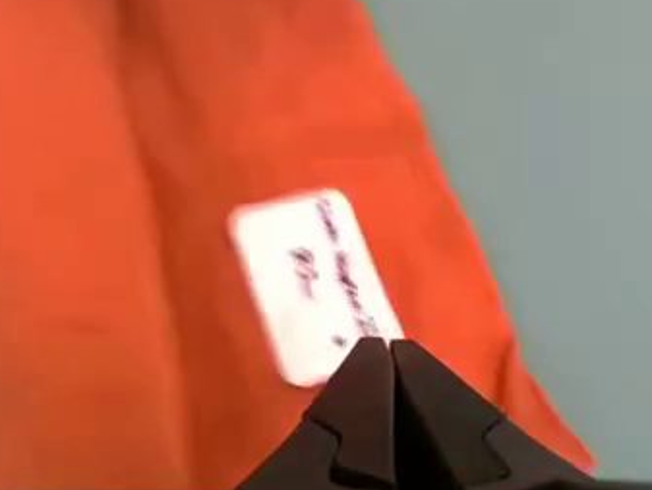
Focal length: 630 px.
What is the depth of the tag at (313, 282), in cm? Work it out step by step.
True span ≈ 4.1 cm
Edge pixels: (256, 305), (372, 260)
Apparent span = √((372 − 256)² + (305 − 260)²) = 124 px
Distance = focal length × true span ÷ apparent span = 630 × 4.1 ÷ 124 = 20.8 cm
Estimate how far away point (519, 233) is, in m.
0.23
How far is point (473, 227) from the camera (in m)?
0.22
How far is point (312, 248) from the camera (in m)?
0.20
